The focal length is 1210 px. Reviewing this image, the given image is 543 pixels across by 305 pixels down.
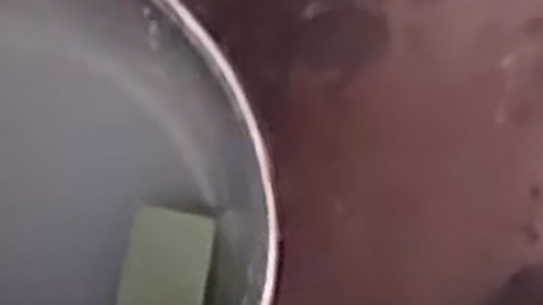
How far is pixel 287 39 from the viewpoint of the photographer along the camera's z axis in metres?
0.947

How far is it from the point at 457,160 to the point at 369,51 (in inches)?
4.29

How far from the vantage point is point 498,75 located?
0.951m

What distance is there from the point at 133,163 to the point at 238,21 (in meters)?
0.260

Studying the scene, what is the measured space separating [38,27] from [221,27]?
258 mm

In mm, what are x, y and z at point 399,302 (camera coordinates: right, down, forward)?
(98, 114, 923)

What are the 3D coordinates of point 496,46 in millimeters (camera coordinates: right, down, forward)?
(175, -82, 952)

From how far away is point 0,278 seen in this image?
0.715 m

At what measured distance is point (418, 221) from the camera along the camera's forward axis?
0.938m

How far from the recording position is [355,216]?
3.076ft

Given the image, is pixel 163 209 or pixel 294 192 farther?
pixel 294 192

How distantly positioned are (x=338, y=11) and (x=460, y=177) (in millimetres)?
160

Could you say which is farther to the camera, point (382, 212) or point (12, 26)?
point (382, 212)

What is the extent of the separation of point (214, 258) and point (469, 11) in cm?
35.2

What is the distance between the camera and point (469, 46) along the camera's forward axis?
95.4 centimetres

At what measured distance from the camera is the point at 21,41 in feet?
2.285

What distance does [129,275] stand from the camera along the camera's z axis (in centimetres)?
70.6

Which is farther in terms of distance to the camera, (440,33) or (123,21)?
(440,33)

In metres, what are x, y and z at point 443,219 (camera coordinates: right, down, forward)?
(0.133, 0.052, 0.938)

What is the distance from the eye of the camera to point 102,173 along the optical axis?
0.711m

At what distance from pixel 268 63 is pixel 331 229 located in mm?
137
